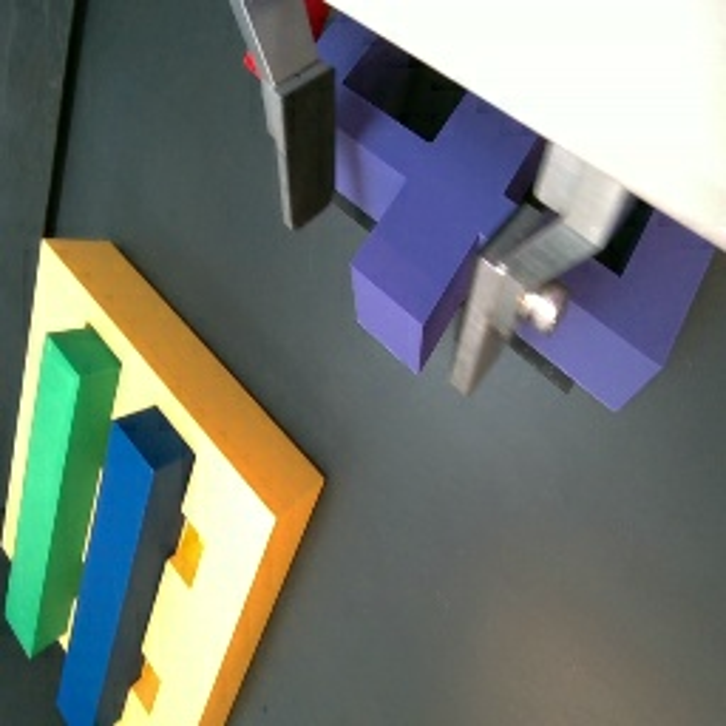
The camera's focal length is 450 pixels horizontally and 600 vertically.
Between pixel (355, 435) and pixel (103, 163), the one that comes first in depth is pixel (355, 435).
From the lens, pixel (636, 214) is about 18.3 cm away.
Pixel (636, 214) and pixel (633, 423) are 7.0 cm apart.
